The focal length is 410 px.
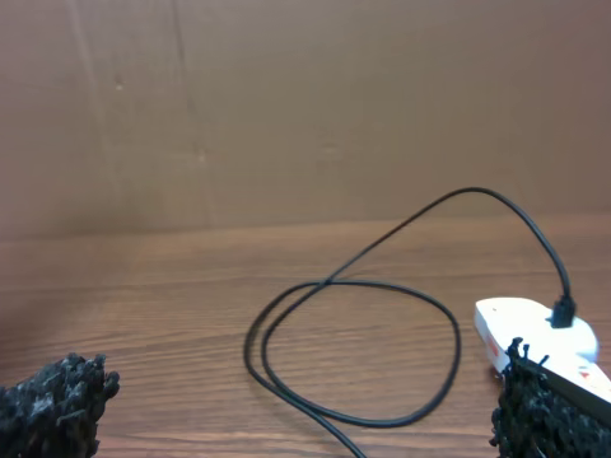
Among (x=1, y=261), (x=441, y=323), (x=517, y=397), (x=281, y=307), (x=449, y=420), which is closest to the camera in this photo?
(x=517, y=397)

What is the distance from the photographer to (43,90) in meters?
0.581

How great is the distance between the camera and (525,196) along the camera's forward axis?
2.029ft

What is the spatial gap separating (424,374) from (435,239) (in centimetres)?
25.7

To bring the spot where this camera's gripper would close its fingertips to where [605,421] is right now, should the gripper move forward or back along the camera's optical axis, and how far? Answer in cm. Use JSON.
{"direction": "back", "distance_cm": 3.0}

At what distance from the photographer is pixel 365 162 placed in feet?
1.989

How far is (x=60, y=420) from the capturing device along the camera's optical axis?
79mm

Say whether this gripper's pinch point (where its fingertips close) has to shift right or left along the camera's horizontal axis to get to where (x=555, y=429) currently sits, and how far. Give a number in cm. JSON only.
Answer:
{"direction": "right", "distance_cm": 4.7}

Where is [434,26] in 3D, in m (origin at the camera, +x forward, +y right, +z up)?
(0.529, 0.167, 0.262)

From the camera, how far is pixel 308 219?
2.119 ft

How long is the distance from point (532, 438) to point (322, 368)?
292 mm

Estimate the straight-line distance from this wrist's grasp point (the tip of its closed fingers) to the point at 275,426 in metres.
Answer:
0.245

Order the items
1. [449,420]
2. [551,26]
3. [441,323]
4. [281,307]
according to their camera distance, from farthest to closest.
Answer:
[551,26] > [281,307] > [441,323] > [449,420]

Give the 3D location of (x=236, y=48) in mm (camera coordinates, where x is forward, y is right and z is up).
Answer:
(550, -93, 241)

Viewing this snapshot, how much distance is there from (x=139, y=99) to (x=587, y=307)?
605mm

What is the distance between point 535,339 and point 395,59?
0.398 metres

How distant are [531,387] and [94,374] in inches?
3.65

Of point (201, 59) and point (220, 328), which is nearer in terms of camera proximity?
point (220, 328)

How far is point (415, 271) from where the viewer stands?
49.4 centimetres

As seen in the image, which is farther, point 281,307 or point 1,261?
point 1,261

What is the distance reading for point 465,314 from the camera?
41.5 cm

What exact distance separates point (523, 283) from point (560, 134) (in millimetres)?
258

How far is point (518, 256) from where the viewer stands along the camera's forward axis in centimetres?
51.1

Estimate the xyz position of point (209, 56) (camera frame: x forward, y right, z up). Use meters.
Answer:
(0.555, -0.130, 0.233)

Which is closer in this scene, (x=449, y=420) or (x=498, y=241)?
(x=449, y=420)

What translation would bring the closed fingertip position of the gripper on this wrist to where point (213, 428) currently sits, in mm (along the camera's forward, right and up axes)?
(218, -70, -117)

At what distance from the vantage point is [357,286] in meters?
0.474
